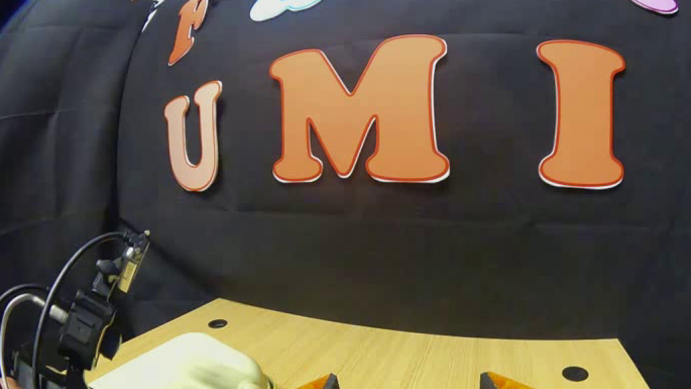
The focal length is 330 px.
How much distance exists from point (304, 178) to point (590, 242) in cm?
58.5

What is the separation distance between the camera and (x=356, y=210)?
2.114ft

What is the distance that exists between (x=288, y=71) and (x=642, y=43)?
735mm

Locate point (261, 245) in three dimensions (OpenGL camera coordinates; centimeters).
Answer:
(-20.6, -13.2, -76.4)

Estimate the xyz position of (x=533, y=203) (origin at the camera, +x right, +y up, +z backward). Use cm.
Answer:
(32.5, -1.0, -50.0)

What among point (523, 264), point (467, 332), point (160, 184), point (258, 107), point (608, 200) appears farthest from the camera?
point (160, 184)

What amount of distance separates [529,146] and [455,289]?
34.7cm

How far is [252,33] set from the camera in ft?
2.373

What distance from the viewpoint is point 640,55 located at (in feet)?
1.202

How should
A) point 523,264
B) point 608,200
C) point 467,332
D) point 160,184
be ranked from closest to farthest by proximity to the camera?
point 608,200
point 523,264
point 467,332
point 160,184

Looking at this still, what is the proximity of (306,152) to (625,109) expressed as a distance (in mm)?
628

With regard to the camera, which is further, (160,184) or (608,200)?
(160,184)

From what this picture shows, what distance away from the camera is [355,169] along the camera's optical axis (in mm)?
626

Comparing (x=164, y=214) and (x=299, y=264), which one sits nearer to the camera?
(x=299, y=264)

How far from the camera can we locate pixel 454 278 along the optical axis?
1.934 feet

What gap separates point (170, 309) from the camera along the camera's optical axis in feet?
2.913

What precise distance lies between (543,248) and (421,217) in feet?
0.789

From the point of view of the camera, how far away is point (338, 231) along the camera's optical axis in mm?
672

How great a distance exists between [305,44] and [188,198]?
54.2 centimetres

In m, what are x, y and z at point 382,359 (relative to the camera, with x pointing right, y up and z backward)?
(0.064, -0.372, -0.573)

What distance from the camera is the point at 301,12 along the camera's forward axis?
66.3 centimetres

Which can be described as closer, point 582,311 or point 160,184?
point 582,311

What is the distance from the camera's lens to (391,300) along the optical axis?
659 millimetres
